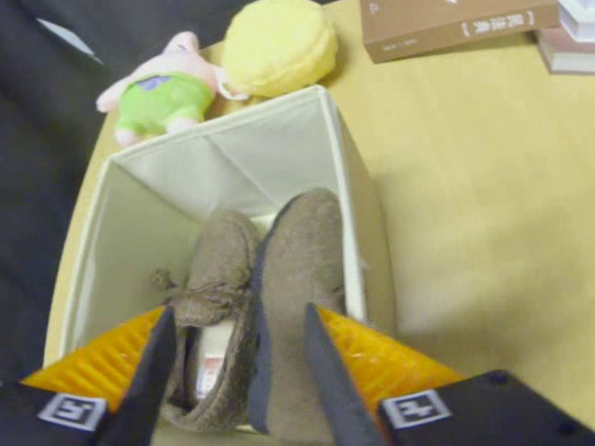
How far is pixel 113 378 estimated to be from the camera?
0.280 feet

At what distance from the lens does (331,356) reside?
0.365 ft

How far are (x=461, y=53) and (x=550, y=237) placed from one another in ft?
0.950

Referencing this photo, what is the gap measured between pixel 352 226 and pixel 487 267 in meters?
0.205

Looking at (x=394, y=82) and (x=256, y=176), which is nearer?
(x=256, y=176)

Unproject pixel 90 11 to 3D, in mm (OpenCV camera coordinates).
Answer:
(-492, -578, 621)

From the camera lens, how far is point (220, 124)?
249mm

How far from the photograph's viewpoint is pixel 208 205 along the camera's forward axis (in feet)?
1.171

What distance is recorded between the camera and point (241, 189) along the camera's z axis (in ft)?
1.090

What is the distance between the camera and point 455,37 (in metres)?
0.367

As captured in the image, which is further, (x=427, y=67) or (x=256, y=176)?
(x=427, y=67)

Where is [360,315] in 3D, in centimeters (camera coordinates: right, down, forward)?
(2.8, 4.7, 15.2)

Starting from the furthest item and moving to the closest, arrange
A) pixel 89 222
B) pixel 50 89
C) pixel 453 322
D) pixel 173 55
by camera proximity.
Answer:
1. pixel 50 89
2. pixel 173 55
3. pixel 453 322
4. pixel 89 222

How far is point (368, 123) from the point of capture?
1.341 ft

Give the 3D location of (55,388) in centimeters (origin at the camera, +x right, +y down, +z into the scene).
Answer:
(-6.3, 5.6, 7.3)

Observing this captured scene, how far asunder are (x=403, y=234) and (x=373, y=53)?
0.276 m

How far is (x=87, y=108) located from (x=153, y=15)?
0.312m

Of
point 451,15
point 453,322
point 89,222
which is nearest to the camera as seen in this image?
point 89,222

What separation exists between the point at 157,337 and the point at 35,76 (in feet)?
2.690

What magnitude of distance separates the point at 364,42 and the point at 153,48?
64.3 centimetres

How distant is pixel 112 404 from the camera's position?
72 millimetres

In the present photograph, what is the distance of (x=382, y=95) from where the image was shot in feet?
1.362

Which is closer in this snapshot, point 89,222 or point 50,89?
point 89,222
